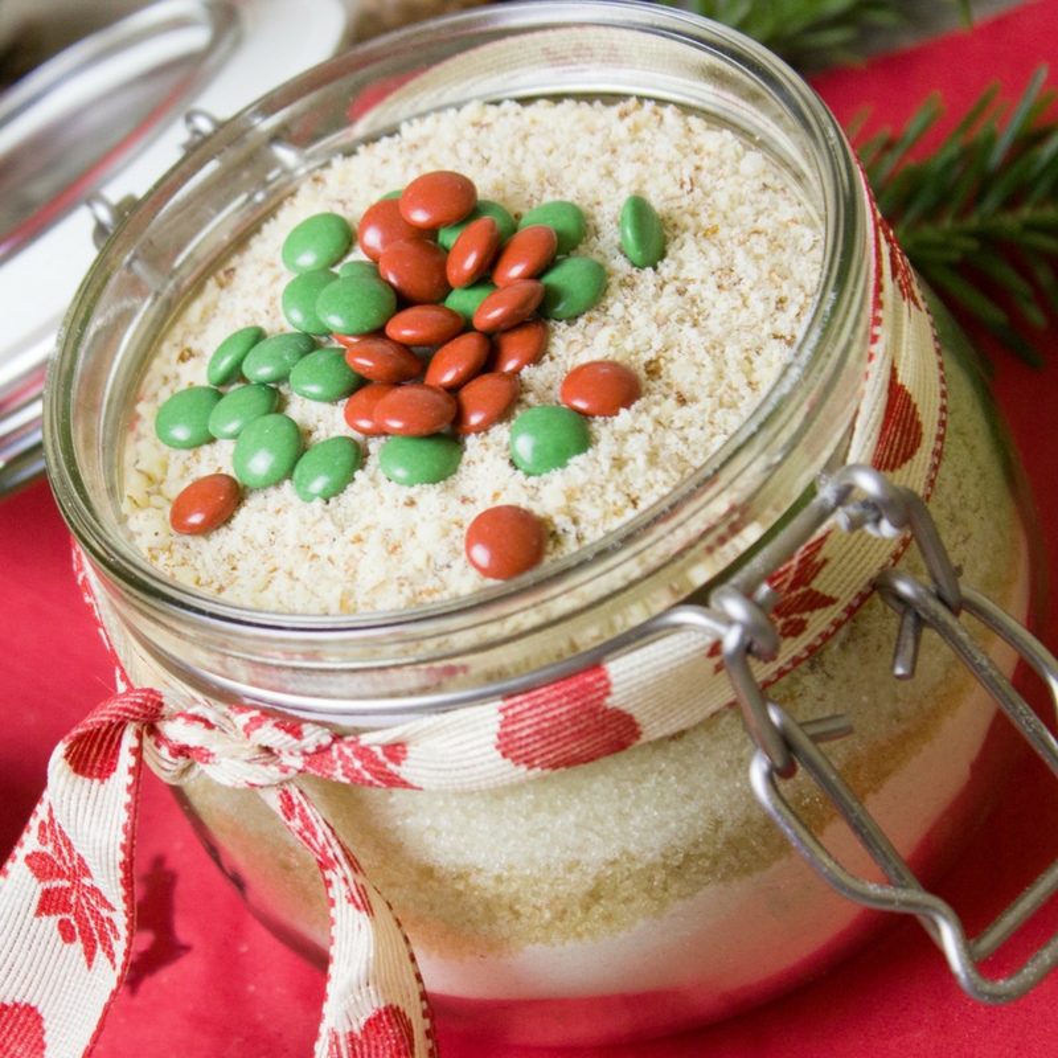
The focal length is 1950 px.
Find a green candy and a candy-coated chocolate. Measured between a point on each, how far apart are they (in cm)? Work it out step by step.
Green candy: at (356, 304), depth ≈ 29.2 cm
Candy-coated chocolate: at (415, 410), depth ≈ 27.6 cm
Difference in the image plane ≈ 1.9 cm
Depth difference = 29.2 - 27.6 = 1.6 cm
Total distance = √(difference in the image plane² + depth difference²) = √(1.9² + 1.6²) = 2.5 cm
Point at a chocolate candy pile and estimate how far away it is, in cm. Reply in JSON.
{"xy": [413, 353], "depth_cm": 29.2}
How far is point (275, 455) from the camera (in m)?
0.287
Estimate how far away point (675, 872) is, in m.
0.275
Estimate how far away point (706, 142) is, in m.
0.311
